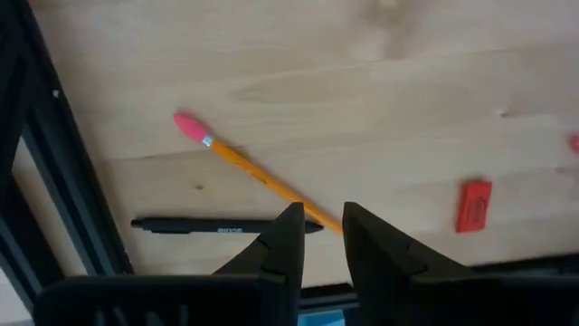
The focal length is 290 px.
1. How deep is the black frame rail near (54, 181) relative to the fingertips, in the gripper's pointing direction?
Options: 2.8 inches | 0.7 inches | 1.4 inches | 0.4 inches
2.8 inches
2. Which way is the black pen near (217, 225) from the fingertips, left or right, and how far?
Options: 2.7 inches left | 2.7 inches right
2.7 inches left
3. Depth reading at the black pen near (217, 225)?
Options: 4.8 inches | 2.6 inches | 8.8 inches
8.8 inches
